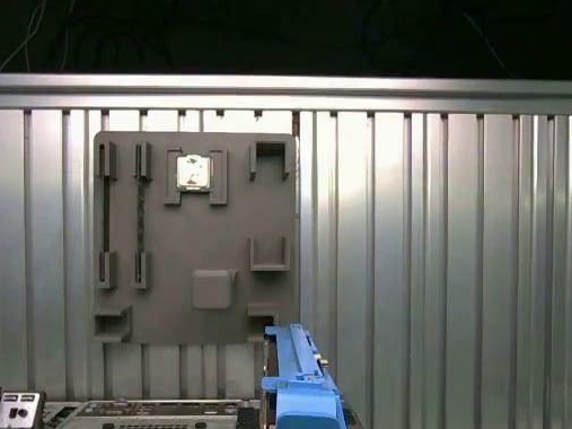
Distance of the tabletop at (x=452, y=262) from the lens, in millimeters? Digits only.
484
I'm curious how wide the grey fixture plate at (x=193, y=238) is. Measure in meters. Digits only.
0.205
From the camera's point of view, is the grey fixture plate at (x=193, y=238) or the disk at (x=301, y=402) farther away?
grey fixture plate
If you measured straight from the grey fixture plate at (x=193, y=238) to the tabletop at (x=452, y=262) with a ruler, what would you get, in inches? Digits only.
11.0
